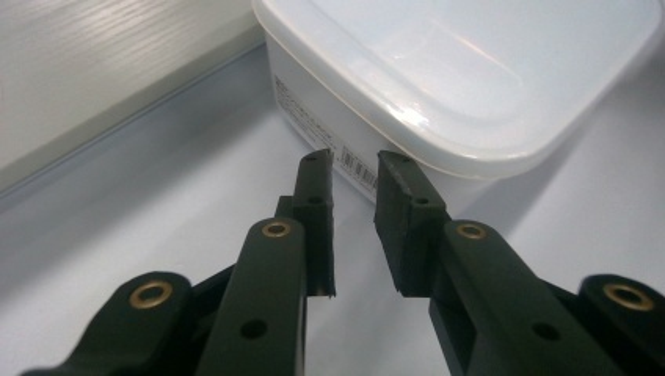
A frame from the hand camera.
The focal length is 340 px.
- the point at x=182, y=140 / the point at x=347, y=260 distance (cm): 9
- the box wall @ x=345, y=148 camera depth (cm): 12
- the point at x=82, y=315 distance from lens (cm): 12
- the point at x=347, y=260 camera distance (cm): 14
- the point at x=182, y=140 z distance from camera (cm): 15
